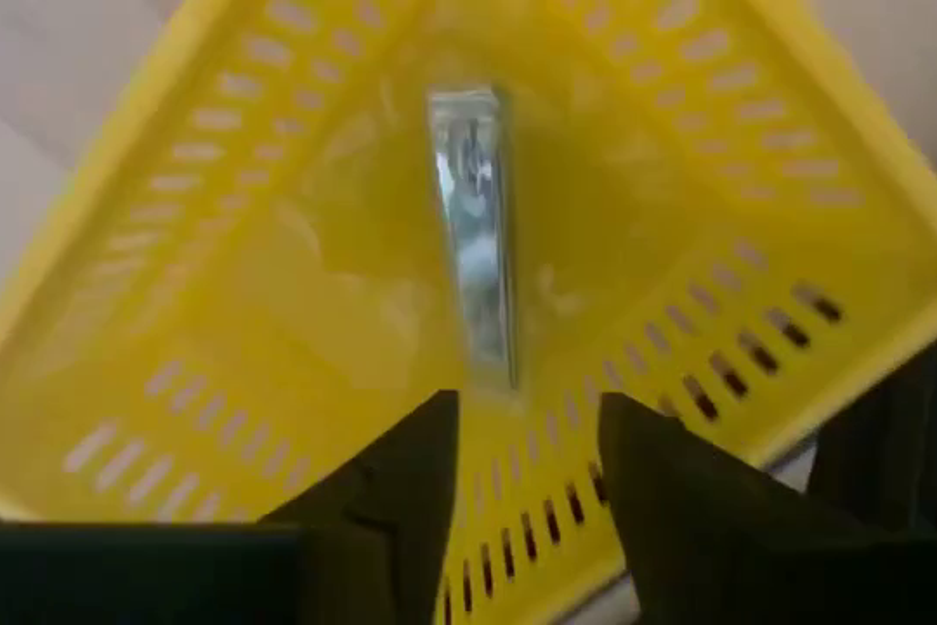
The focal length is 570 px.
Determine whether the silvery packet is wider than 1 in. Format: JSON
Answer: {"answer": false}
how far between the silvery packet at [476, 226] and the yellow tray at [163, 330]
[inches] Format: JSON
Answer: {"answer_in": 3.3}
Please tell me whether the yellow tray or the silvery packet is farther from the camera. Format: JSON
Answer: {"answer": "yellow tray"}
